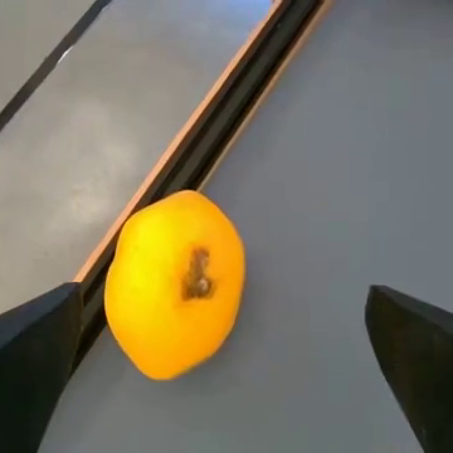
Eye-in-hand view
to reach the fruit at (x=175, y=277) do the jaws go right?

No.

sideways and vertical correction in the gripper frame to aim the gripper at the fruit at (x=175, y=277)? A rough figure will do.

Left by 17 millimeters, then down by 25 millimeters.

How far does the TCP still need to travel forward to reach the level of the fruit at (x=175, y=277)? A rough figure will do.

Approx. 64 millimeters.

